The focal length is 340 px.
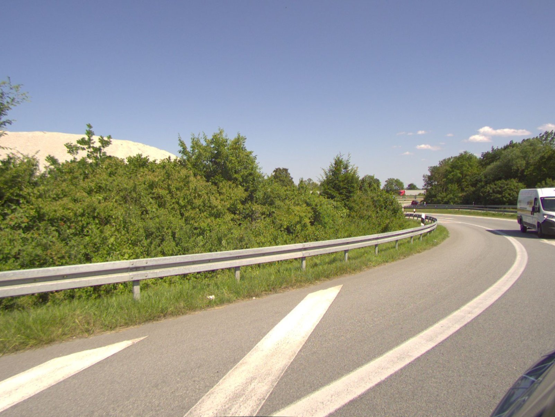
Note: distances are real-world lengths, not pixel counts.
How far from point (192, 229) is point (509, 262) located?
360 inches

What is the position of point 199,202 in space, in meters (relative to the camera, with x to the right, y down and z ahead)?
(-2.38, -0.19, 10.37)

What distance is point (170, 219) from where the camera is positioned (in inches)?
391

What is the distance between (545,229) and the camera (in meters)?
17.6

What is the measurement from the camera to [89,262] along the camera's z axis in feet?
25.3

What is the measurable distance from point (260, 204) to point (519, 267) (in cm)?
818

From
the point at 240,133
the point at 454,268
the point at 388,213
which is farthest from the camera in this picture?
the point at 388,213

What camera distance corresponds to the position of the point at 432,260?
10.4m

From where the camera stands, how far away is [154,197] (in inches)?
444

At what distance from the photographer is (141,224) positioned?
9.28 meters

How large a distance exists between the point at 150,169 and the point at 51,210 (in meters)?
5.53

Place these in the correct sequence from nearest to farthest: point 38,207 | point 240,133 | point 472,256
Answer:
point 38,207, point 472,256, point 240,133

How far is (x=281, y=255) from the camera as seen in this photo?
24.2 ft

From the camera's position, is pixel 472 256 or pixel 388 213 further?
pixel 388 213

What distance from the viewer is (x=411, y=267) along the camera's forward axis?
9233mm

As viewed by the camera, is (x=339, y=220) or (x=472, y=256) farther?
(x=339, y=220)

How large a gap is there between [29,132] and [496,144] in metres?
80.7

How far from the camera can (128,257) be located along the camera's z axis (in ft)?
26.5

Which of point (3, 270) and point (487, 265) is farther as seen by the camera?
point (487, 265)

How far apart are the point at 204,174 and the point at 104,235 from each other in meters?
5.46

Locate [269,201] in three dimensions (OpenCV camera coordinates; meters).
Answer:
(-0.34, -0.30, 14.02)

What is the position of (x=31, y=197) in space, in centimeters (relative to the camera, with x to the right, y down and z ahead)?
(-529, -22, 708)

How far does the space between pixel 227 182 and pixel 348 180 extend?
10037mm
